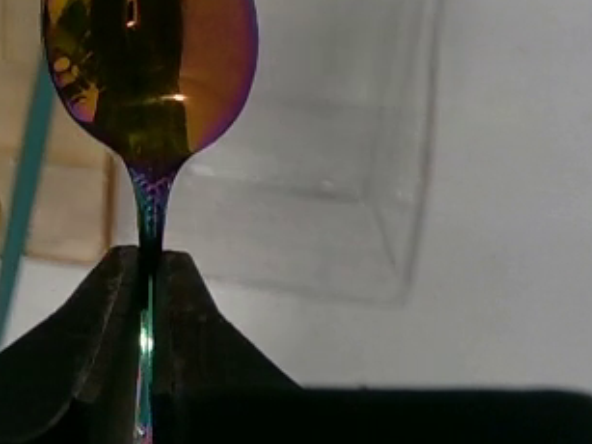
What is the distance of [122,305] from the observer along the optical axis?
0.352ft

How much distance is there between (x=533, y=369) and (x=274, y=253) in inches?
4.02

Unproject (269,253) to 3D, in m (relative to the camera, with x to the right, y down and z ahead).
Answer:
(-0.010, 0.011, 0.276)

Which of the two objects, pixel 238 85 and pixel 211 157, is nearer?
pixel 238 85

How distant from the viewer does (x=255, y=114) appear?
25.7 cm

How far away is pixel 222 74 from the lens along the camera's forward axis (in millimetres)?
135

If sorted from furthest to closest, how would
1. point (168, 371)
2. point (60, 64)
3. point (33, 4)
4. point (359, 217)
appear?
1. point (359, 217)
2. point (33, 4)
3. point (60, 64)
4. point (168, 371)

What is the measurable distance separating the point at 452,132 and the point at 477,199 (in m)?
0.025

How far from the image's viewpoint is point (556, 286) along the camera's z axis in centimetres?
27.8

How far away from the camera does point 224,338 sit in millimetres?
97

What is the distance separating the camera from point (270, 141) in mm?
260

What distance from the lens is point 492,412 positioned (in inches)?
1.42

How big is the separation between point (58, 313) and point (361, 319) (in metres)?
0.190

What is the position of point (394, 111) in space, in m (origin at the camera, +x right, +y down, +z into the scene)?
(0.032, -0.037, 0.257)

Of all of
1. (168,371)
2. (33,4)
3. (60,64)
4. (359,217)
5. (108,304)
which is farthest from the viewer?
(359,217)

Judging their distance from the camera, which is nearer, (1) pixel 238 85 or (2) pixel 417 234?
(1) pixel 238 85

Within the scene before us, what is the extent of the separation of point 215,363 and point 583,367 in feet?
0.762

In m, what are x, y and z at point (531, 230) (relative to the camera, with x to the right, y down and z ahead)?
(0.079, 0.003, 0.271)

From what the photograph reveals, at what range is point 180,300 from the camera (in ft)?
0.364

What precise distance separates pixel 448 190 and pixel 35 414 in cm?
21.3

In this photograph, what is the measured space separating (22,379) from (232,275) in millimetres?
199

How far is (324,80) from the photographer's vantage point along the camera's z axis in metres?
0.253
